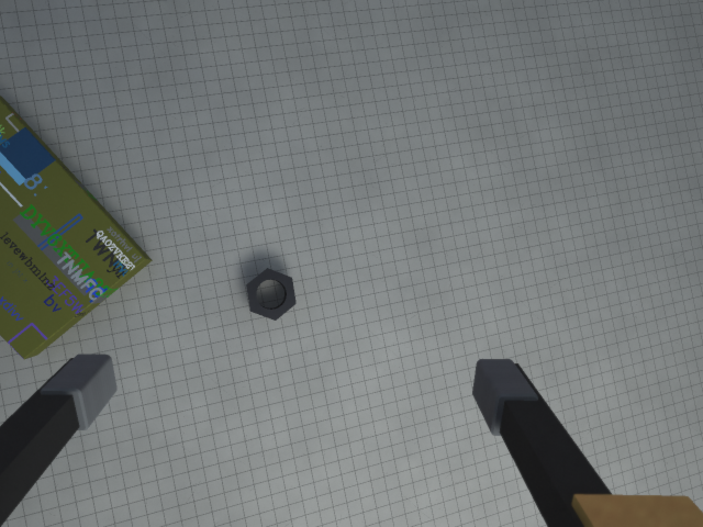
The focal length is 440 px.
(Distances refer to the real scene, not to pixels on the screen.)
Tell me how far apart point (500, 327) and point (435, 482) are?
0.155 metres

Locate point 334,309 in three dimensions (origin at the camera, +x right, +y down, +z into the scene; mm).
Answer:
(-16, 41, 397)

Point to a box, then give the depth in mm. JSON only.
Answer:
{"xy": [4, 222], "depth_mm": 319}

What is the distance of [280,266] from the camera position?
0.388 m

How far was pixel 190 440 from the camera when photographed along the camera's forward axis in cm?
36.3

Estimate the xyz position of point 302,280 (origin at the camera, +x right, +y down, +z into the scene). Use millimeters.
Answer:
(-44, 15, 392)

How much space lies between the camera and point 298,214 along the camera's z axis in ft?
1.292

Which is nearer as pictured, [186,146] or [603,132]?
[186,146]

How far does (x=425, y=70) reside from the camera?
1.408 ft

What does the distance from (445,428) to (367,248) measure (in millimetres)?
182

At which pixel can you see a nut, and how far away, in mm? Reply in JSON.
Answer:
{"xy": [288, 294], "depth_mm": 368}

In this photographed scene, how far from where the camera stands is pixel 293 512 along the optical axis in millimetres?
380

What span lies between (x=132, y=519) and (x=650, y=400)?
19.65 inches

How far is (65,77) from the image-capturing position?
0.355 meters

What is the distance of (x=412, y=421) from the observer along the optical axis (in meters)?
0.408

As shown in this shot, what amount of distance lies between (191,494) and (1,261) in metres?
0.236

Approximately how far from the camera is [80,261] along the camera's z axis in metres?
0.330
